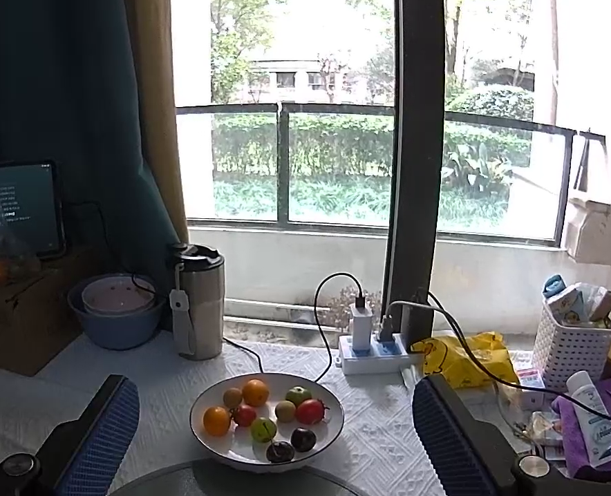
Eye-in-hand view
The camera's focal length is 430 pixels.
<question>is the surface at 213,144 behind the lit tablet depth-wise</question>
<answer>yes</answer>
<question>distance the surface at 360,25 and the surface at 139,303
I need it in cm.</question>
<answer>155 cm</answer>
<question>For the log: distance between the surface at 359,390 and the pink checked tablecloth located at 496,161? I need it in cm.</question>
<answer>I can't answer that: there isn't a pink checked tablecloth in the photo.</answer>
